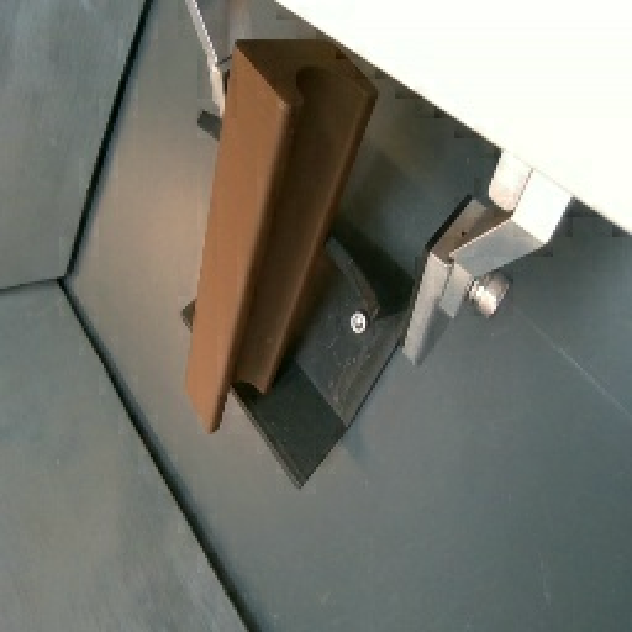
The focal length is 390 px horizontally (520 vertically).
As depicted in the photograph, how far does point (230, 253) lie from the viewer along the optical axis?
0.16 meters

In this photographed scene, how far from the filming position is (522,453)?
0.20 meters

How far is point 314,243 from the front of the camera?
0.583 ft

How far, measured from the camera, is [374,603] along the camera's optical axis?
241 mm

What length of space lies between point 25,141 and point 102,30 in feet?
0.34

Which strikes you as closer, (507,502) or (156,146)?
(507,502)

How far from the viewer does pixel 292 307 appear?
0.20 metres

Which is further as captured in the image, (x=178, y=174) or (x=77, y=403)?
(x=77, y=403)

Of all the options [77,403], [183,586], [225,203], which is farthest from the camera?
[77,403]

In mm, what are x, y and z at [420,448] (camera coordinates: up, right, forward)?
(-57, 64, 221)

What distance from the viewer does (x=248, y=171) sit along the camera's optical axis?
136mm

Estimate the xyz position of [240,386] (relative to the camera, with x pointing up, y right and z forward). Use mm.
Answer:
(-33, -43, 243)

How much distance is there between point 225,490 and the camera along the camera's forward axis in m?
0.30

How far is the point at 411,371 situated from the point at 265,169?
0.13 metres

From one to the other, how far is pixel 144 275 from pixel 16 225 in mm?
146

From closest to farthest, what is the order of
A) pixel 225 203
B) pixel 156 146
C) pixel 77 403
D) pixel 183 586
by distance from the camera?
pixel 225 203 → pixel 183 586 → pixel 156 146 → pixel 77 403

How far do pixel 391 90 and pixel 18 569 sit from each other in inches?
14.79

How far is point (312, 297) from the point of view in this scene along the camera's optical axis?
24.4 cm

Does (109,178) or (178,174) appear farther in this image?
(109,178)

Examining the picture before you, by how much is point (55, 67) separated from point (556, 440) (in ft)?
1.35

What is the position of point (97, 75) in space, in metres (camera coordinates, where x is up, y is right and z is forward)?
(0.153, -0.179, 0.323)

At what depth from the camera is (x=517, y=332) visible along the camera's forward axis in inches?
7.60

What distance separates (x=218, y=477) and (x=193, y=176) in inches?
7.03
